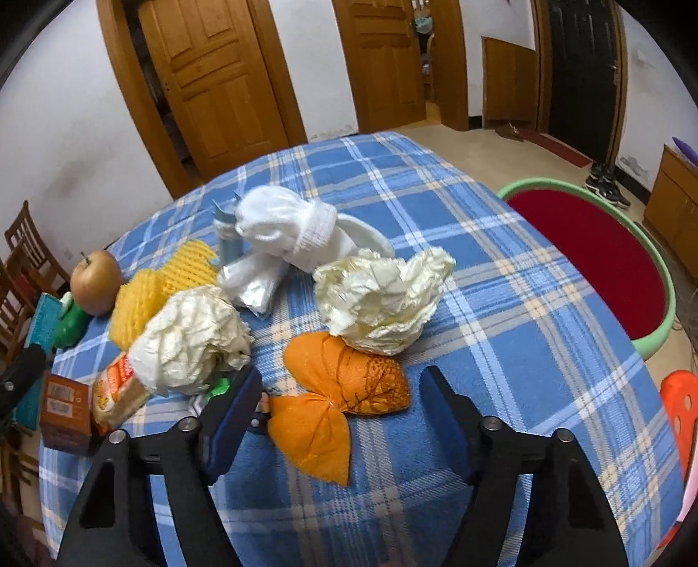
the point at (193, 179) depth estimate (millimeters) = 1815
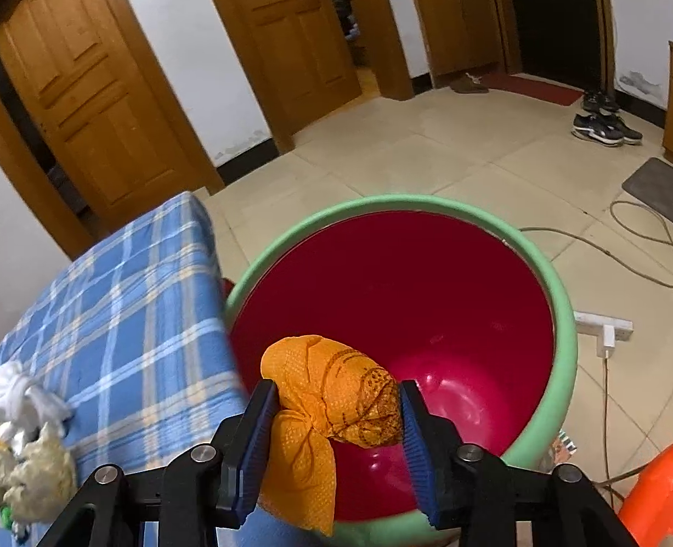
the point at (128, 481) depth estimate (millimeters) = 62
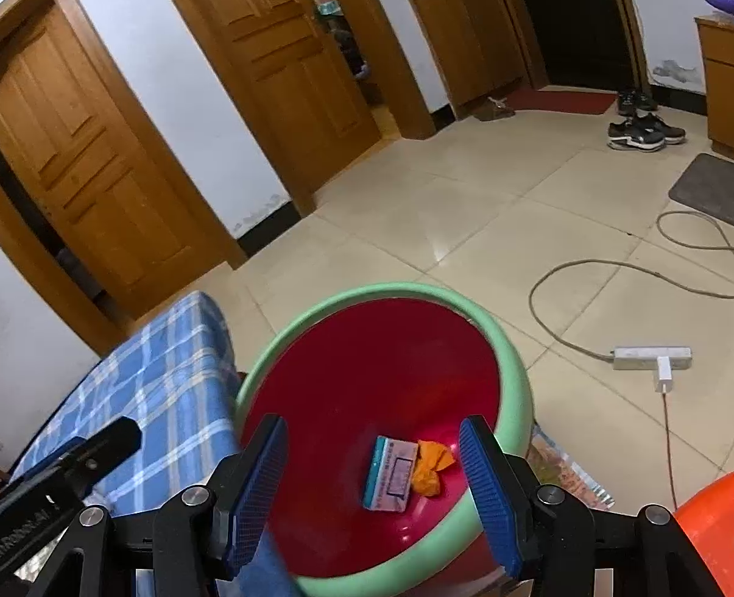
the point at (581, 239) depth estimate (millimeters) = 992
